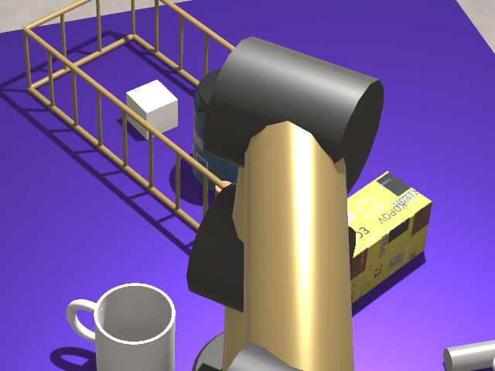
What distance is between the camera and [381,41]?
6.209ft

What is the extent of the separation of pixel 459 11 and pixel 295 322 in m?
0.953

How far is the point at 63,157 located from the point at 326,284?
0.670m

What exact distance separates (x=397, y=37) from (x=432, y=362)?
0.538 metres

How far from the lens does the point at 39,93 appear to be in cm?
178.0

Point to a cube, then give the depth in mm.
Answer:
(153, 107), 1714 mm

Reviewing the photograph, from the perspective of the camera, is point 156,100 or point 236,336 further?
point 156,100

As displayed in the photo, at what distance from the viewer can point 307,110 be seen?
3.896 feet

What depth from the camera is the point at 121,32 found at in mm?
1884

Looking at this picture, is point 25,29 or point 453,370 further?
point 25,29

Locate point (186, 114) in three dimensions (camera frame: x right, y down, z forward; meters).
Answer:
(-0.073, -0.086, 1.775)

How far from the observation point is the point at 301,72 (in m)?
1.208

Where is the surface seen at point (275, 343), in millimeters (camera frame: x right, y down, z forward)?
(21, 115, 1078)

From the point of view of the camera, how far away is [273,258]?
3.680 feet

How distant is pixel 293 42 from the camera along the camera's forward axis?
1884 mm

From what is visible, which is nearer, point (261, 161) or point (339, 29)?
point (261, 161)

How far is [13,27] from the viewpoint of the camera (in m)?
3.121

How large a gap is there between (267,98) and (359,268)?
1.250 ft
